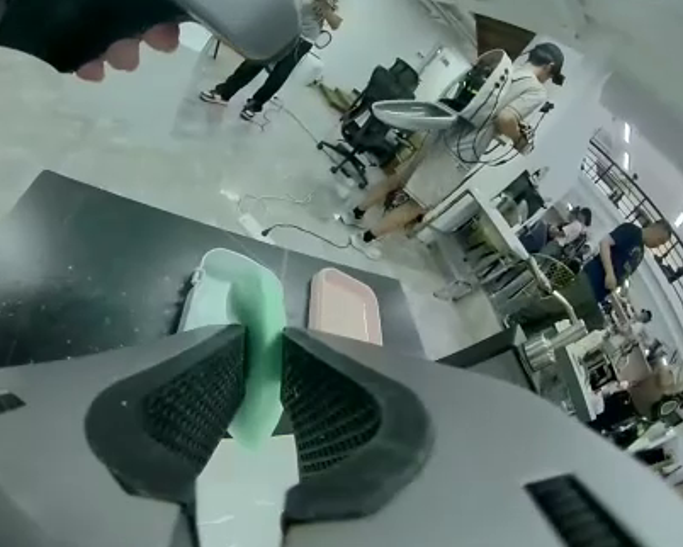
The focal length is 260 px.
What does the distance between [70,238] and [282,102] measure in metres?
3.114

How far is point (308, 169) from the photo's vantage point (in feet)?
6.674

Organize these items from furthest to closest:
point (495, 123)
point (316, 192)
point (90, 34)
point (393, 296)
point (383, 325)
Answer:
1. point (316, 192)
2. point (495, 123)
3. point (393, 296)
4. point (383, 325)
5. point (90, 34)

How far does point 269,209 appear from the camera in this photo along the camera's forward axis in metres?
1.449

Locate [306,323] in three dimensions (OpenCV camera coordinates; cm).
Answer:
(-3.3, 5.0, 26.2)

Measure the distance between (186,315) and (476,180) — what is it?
283.8 centimetres

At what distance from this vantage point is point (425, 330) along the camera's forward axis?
2000mm

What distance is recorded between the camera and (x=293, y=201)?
1.657 meters

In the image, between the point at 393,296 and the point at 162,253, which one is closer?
the point at 162,253

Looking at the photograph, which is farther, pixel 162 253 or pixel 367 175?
pixel 367 175

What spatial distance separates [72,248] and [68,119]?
4.781ft

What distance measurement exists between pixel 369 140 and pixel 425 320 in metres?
1.531

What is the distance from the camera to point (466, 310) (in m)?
2.534

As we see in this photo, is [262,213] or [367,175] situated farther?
[367,175]

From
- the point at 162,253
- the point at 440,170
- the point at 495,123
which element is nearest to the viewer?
the point at 162,253

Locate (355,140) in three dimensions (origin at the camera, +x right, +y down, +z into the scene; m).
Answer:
(0.173, -1.144, 2.092)

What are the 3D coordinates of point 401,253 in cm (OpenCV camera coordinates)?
(53.4, -16.2, 236.1)

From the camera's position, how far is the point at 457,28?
3.430m

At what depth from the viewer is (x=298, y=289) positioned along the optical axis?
0.908 ft

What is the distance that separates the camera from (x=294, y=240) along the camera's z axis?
58.13 inches

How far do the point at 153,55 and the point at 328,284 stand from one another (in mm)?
1389

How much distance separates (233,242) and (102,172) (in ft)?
3.742

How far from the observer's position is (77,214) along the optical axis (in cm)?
13.4
